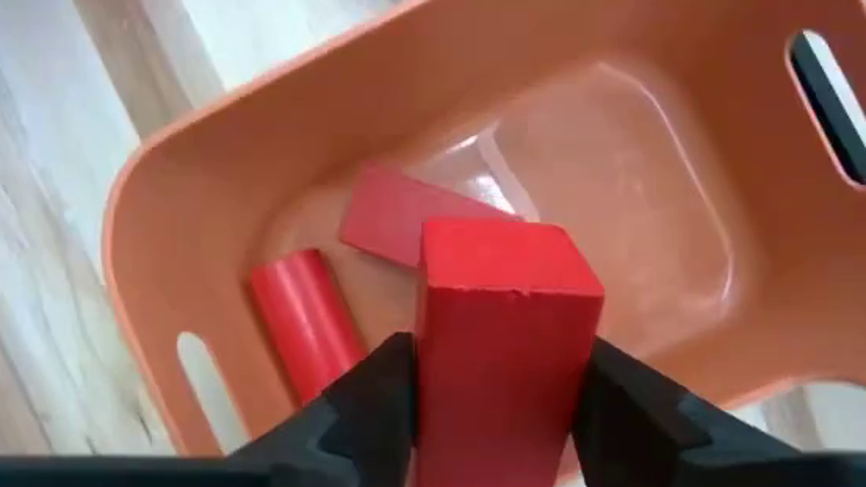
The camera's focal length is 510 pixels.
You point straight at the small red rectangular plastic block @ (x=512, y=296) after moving 0.1 in right and 1.0 in up.
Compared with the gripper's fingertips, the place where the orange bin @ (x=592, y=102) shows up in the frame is higher.
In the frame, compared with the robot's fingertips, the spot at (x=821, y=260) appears higher.
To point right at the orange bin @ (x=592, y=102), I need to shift 2.0 in right and 1.9 in up.
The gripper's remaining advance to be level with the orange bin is 4.4 in.
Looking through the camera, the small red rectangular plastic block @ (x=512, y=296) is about 3.1 in away.
